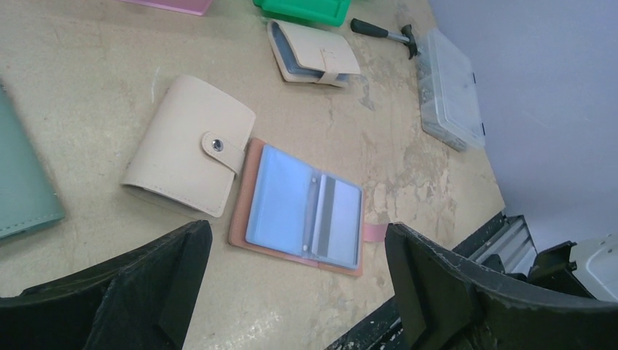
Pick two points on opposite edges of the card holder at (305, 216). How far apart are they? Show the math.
Actual span ≈ 9.5 cm
Edges: (299, 256), (319, 169)
Span in pixels = √((319 − 299)² + (256 − 169)²) = 89 px
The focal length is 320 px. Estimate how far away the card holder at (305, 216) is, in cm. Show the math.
Depth = focal length × actual span ÷ span in pixels = 320 × 9.5 ÷ 89 = 34.2 cm
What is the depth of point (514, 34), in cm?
63.9
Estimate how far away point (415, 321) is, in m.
0.108
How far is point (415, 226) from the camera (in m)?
0.443
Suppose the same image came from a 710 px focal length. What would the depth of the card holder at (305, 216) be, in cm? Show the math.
Depth = focal length × actual span ÷ span in pixels = 710 × 9.5 ÷ 89 = 75.8 cm
